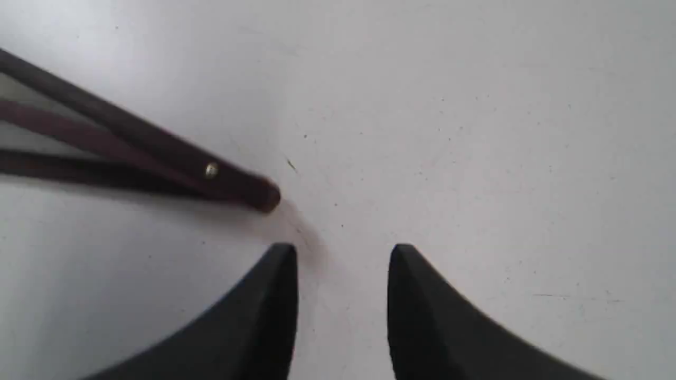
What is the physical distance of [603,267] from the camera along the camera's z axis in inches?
8.59

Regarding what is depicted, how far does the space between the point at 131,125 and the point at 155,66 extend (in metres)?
0.036

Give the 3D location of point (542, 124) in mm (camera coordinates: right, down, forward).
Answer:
(95, -17, 231)

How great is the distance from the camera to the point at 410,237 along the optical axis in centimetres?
21.8

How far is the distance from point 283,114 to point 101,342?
126mm

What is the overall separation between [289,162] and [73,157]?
98 millimetres

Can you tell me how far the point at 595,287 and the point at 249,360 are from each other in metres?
0.199

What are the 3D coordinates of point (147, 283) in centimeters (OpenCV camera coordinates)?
(-8.6, 5.4, 21.0)

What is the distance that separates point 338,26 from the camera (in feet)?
0.780

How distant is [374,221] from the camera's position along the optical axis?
0.219 metres

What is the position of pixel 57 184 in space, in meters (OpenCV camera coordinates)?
(-0.129, 0.011, 0.217)

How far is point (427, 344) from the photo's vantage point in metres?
0.077

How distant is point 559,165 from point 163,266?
186 mm

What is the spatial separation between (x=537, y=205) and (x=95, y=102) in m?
0.208

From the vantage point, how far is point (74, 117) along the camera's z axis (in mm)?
221

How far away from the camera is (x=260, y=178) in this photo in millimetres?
203

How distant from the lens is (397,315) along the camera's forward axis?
104 millimetres

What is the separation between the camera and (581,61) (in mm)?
238
